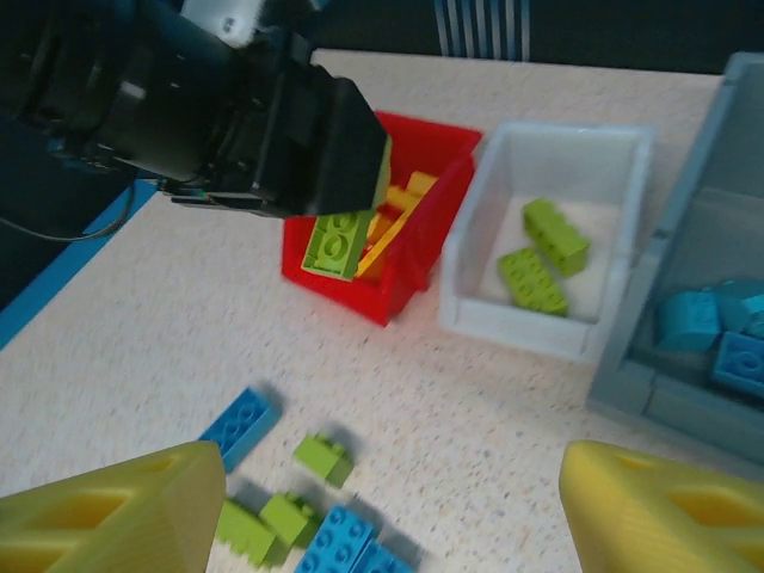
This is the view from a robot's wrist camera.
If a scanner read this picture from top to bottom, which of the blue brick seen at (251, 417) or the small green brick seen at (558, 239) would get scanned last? the blue brick
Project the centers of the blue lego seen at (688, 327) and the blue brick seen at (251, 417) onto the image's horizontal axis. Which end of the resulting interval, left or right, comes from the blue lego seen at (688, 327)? right
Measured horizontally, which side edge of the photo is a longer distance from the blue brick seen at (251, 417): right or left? right
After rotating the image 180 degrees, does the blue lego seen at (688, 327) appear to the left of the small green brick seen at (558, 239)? yes
